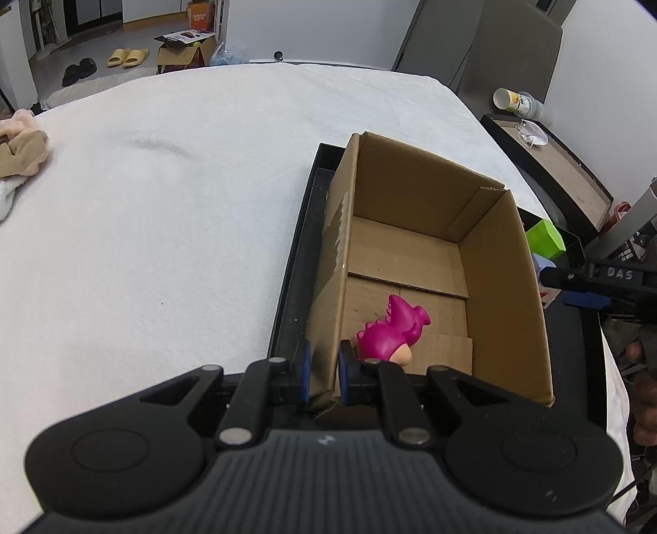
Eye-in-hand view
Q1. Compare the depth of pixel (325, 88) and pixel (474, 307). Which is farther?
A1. pixel (325, 88)

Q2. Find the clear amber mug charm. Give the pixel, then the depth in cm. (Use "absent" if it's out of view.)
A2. absent

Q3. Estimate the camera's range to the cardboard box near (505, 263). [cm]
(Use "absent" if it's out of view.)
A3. 22.0

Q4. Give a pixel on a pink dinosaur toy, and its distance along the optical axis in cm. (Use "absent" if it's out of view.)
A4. (390, 333), 19.4 cm

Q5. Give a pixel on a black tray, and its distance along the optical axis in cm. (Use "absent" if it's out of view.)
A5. (296, 270), 25.3 cm

